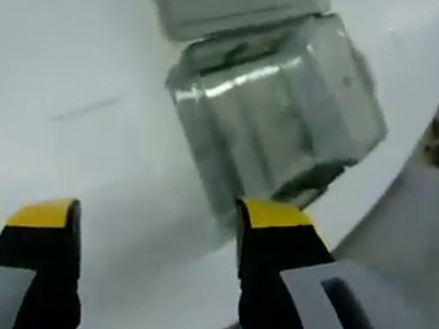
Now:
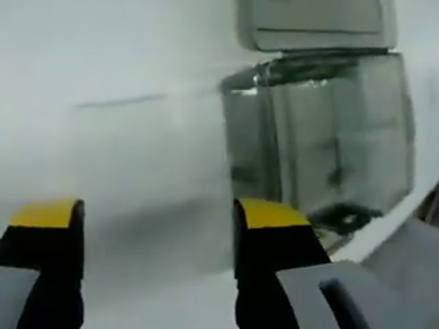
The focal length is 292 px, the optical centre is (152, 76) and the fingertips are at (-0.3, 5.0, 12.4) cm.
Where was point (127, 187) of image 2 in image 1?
[108, 182]
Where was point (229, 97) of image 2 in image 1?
[176, 86]
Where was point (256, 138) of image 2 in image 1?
[211, 118]
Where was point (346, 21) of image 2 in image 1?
out of view
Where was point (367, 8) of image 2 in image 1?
out of view
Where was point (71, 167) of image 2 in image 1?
[57, 176]
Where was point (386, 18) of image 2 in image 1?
out of view
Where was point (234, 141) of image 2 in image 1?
[191, 124]
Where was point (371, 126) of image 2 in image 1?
[324, 88]
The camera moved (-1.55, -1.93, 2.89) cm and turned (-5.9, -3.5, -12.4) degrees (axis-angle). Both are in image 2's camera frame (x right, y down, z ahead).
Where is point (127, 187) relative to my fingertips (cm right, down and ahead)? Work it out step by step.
Match in image 1: (108, 182)
Lens distortion: small
Without the rotation = (108, 182) rotated by (5.9, 3.5, 12.4) degrees = (109, 139)
Shift in y = 139 − 187 = -48 px
Pixels from centre = 139 − 76 = 63 px
Depth = (focal length × move down − pixels from centre × move ahead) ÷ shift = (292 × (-1.93) − 63 × 2.89) ÷ (-48) = (-563.56 − 182.07) ÷ (-48) = -745.63 ÷ (-48) = 15.5 cm
Right of the camera ≈ -1.4 cm
Down from the camera ≈ 6.2 cm
Offset = (right, down, depth) − fingertips = (-1.4, 6.2, 15.5) − (-0.3, 5.0, 12.4) = (-1.1, 1.2, 3.1) cm
If I closed now, would that point be between the fingertips? no
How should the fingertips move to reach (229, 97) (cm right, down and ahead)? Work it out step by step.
Match in image 1: (176, 86)
Lens distortion: small
Without the rotation = (176, 86) rotated by (5.9, 3.5, 12.4) degrees = (194, 63)
Shift in x = 194 − 229 = -35 px
Pixels from centre = 194 − 152 = 42 px
Depth = (focal length × move right − pixels from centre × move ahead) ÷ shift = (292 × (-1.55) − 42 × 2.89) ÷ (-35) = (-452.6 − 121.38) ÷ (-35) = -573.98 ÷ (-35) = 16.4 cm
Right of the camera = (x − centre x) × depth ÷ focal length = (229 − 152) × 16.4 ÷ 292 = 4.3 cm
Down from the camera = (y − centre y) × depth ÷ focal length = (97 − 76) × 16.4 ÷ 292 = 1.2 cm
Offset = (right, down, depth) − fingertips = (4.3, 1.2, 16.4) − (-0.3, 5.0, 12.4) = (4.6, -3.8, 4.0) cm
If I closed now, would that point be between the fingertips? no
